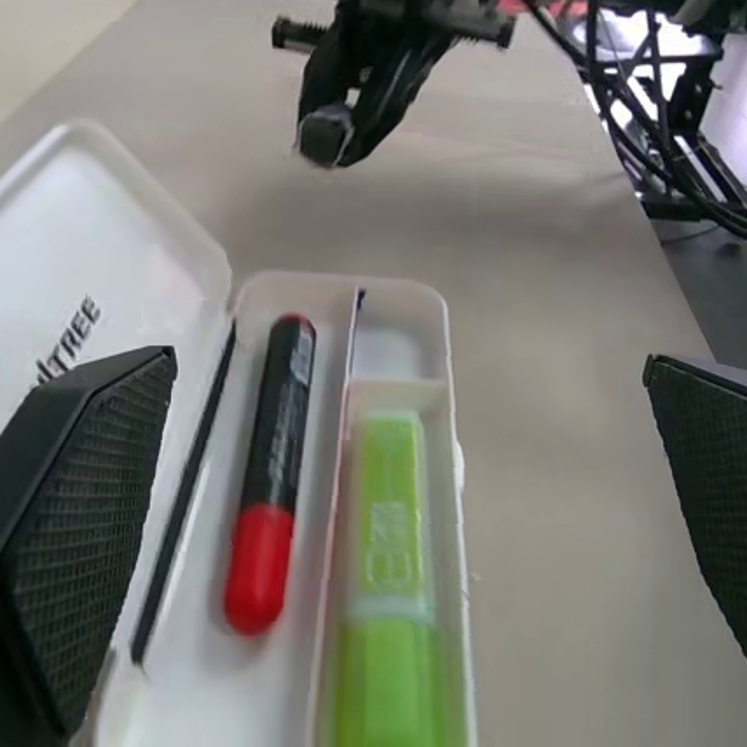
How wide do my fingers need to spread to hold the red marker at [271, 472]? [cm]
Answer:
1.7 cm, roughly.
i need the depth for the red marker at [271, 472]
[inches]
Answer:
Around 8.5 in.
